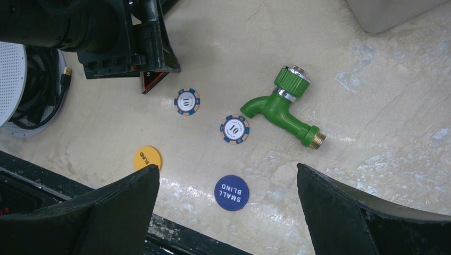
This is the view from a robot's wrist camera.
the yellow button left-right relation to gripper - Left
the green faucet depth - 27.9 centimetres
TCP advance needed to reach the yellow button - 12.7 centimetres
the green faucet lateral side relative to the gripper - Right
